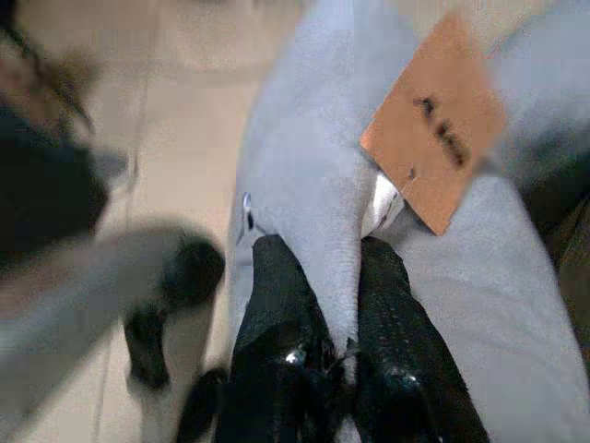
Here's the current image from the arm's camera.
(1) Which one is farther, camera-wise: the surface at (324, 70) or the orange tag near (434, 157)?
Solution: the surface at (324, 70)
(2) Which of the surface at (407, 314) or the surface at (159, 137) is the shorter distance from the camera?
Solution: the surface at (407, 314)
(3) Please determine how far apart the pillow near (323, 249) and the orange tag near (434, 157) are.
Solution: around 2.5 in
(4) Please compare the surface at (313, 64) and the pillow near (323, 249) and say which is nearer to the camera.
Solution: the pillow near (323, 249)
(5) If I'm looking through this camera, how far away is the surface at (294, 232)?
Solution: around 3.2 in
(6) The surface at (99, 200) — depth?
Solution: around 35.1 in
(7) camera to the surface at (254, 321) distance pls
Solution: around 2.4 in
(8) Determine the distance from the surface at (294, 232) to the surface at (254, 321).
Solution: around 1.0 in
